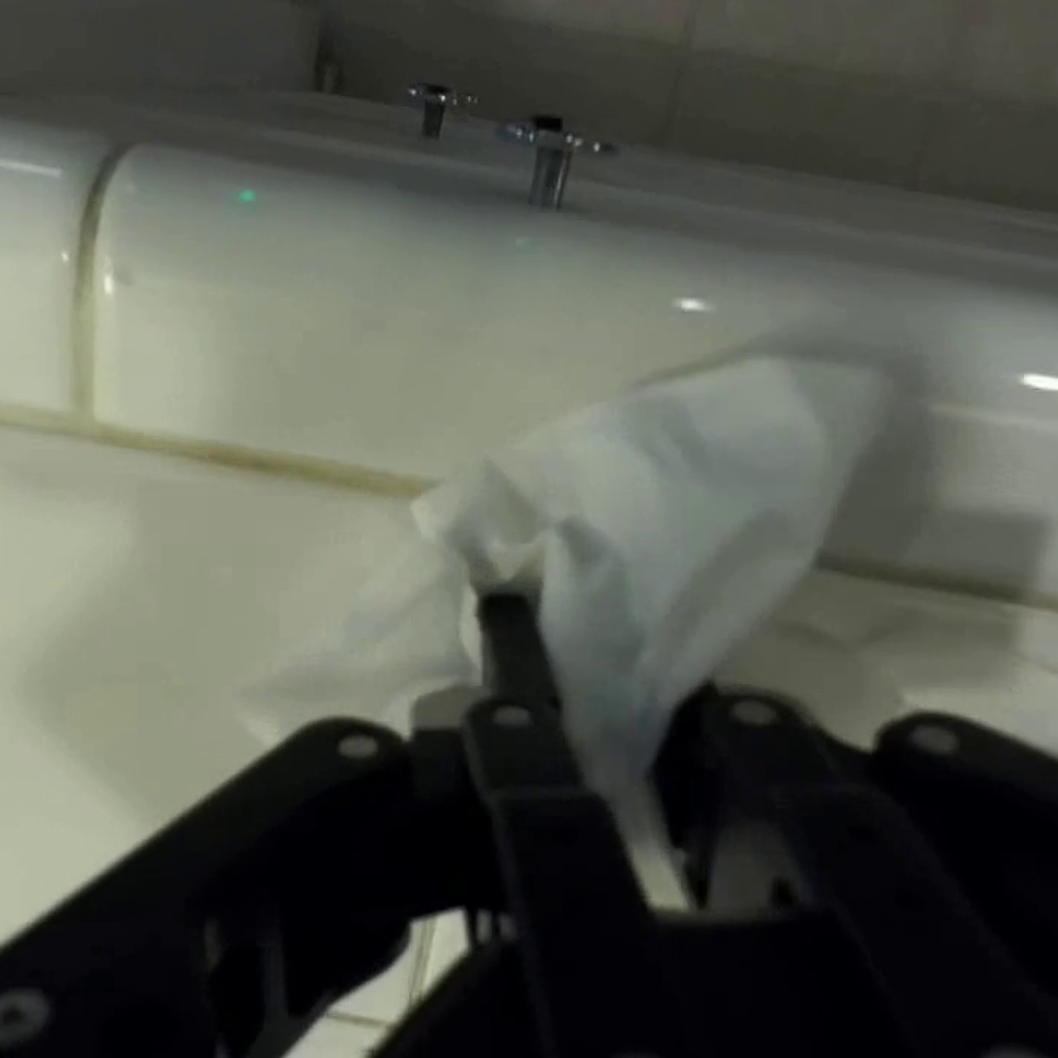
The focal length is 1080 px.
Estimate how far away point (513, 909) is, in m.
0.088
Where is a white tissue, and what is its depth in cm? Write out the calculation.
Position in the image: (646, 514)
Edges: (473, 468), (710, 670)
Apparent size = sqrt((710 - 473)^2 + (670 - 468)^2) = 311 px
Actual size: about 4.5 cm
Distance from the camera = focal length * actual size / apparent size = 1080 * 4.5 / 311 = 15.6 cm
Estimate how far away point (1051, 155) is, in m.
0.930
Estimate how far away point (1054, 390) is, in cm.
15.3
